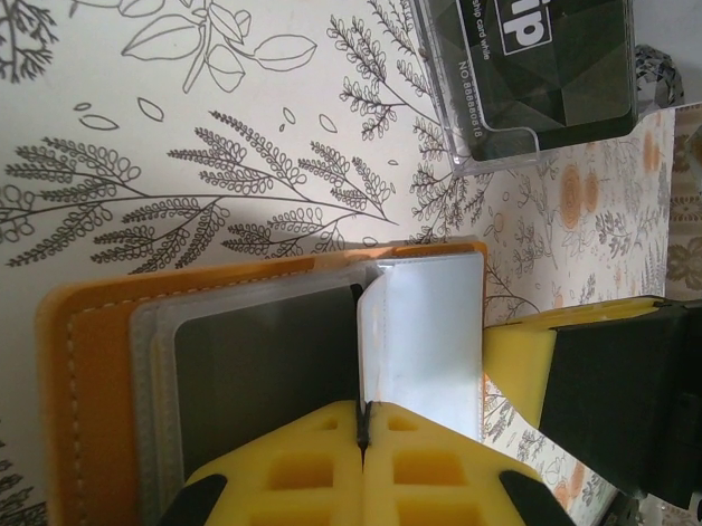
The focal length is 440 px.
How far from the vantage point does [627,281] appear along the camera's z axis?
1.240 feet

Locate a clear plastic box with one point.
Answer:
[540, 64]

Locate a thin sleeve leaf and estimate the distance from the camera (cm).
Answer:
(423, 332), 14.3 cm

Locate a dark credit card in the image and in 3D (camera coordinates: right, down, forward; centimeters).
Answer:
[261, 376], at (-1.9, 2.4, 9.2)

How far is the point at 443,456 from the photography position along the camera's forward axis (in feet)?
0.226

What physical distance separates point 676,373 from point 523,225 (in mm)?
102

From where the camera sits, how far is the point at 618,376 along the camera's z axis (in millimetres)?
133

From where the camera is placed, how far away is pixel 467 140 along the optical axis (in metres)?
0.165

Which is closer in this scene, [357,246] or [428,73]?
[357,246]

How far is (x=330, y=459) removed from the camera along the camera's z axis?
2.66 inches

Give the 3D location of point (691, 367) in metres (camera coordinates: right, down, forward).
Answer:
(0.103, 0.032, 0.130)

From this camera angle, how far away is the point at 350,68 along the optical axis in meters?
0.125

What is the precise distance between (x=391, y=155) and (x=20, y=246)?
101mm

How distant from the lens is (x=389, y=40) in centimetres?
13.6

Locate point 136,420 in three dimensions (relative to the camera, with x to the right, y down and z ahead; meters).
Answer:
(-0.038, 0.028, 0.077)

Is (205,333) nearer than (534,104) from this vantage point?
Yes

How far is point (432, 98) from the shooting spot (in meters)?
0.154

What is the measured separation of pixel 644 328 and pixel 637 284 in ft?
1.097

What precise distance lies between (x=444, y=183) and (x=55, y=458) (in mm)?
139

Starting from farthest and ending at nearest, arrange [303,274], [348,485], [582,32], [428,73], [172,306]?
[428,73] → [582,32] → [303,274] → [172,306] → [348,485]
